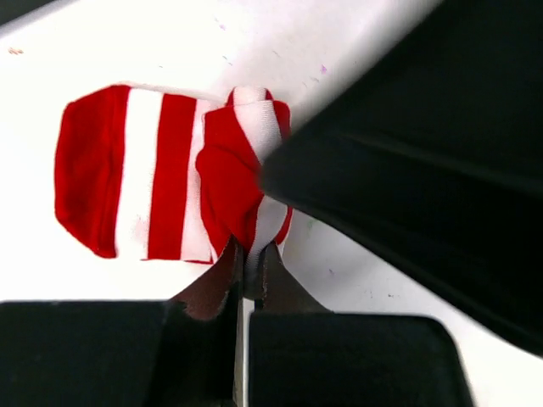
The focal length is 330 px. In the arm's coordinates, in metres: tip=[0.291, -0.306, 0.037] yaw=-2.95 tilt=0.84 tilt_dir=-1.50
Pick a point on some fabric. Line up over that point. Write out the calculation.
Fabric: at (157, 170)
Spot straight below the gripper: (252, 236)
Offset right in the image ≈ -0.047 m
Offset up in the image ≈ 0.034 m
Image right, in the arm's axes = (cos(yaw), sin(yaw)) = (cos(-2.95), sin(-2.95)) = (-0.982, -0.190)
Image up, in the arm's axes = (-sin(yaw), cos(yaw)) = (0.190, -0.982)
Move = offset right × image right + offset up × image up = -0.047 × (-0.982, -0.190) + 0.034 × (0.190, -0.982) = (0.053, -0.024) m
New position = tip + move = (0.291, -0.306) + (0.053, -0.024) = (0.344, -0.330) m
Length of the move = √(0.053² + (-0.024)²) = 0.058 m
Lined up to begin with (within 0.02 m)? 0.058 ≥ 0.02, so no
